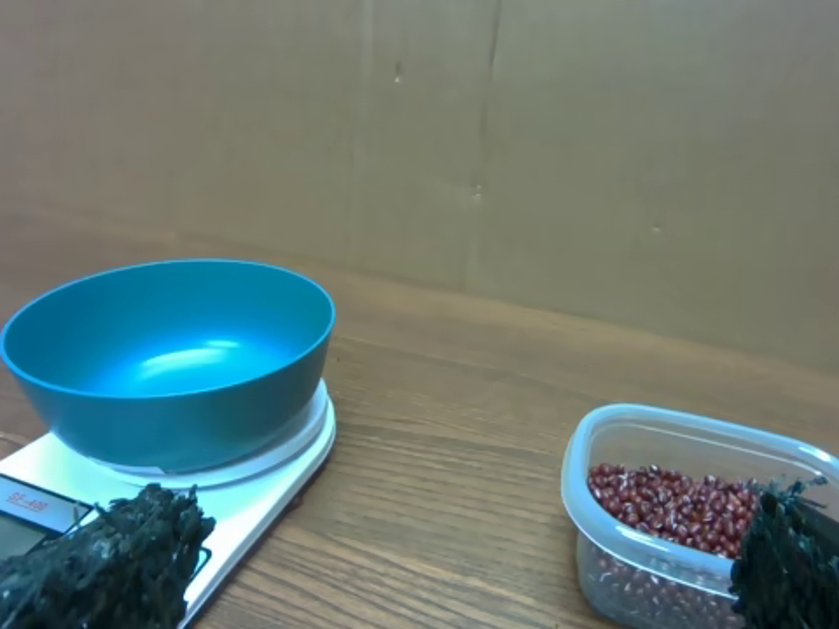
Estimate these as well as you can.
Input: how far is the hand from the scale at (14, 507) at the finger tips
(Unit: cm)
Output: 31.2 centimetres
Input: How far is the bowl at (165, 355) from me, looking through this camera? (Unit: cm)
Output: 38.1 centimetres
Input: How far across, left or right, is the bowl at (165, 355) from the jaws? (Unit: cm)
Output: 21.3 centimetres left
